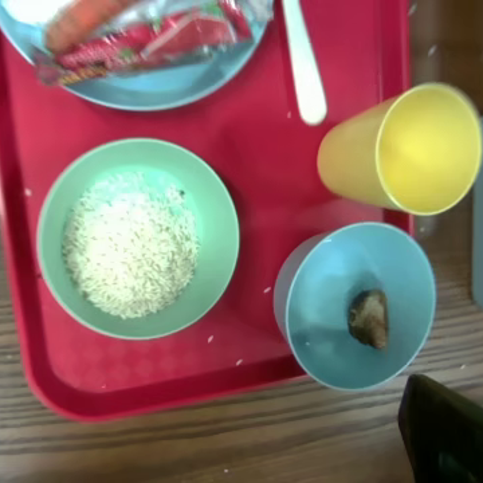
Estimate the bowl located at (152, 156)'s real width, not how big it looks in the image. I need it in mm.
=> 119 mm.
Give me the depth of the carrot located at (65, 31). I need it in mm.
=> 254 mm.
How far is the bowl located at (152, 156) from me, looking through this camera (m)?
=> 0.268 m.
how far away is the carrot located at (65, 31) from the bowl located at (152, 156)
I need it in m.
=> 0.088 m.
